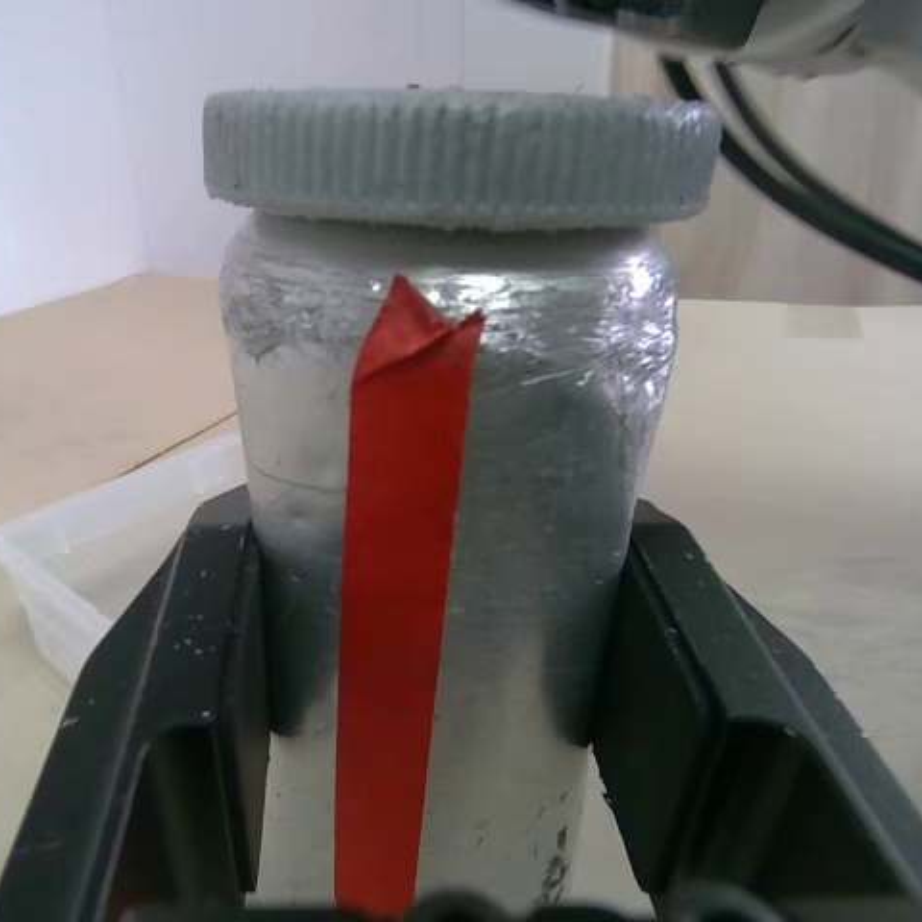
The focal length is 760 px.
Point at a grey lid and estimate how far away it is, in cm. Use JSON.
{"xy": [438, 158], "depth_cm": 5.7}
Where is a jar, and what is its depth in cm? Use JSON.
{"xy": [515, 202], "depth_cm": 5.8}
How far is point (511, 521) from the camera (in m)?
0.07
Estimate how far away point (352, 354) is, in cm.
6.2
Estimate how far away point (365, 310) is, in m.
0.06
